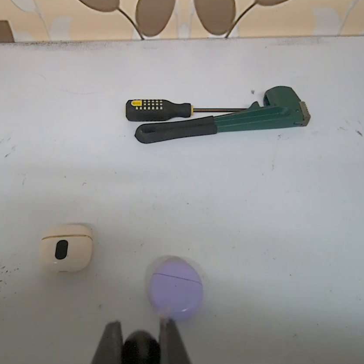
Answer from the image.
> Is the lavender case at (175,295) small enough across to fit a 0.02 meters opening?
No.
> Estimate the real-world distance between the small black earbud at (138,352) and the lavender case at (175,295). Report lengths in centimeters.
18.4 centimeters.
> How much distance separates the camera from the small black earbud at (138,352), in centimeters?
8.8 centimeters.
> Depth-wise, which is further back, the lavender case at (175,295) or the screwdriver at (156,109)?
The screwdriver.
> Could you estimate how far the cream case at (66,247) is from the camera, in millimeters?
292 millimeters.
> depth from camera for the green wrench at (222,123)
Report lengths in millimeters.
383 millimeters.
